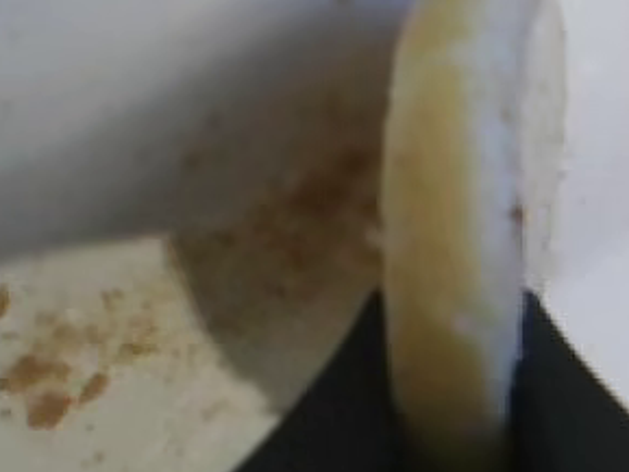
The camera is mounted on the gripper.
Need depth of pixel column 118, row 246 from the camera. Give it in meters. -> Roughly 0.144 m.
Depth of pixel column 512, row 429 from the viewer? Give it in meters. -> Roughly 0.094 m from the viewpoint.
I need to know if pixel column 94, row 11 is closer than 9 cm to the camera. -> no
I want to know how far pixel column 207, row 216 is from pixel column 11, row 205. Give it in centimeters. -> approx 2.5 cm
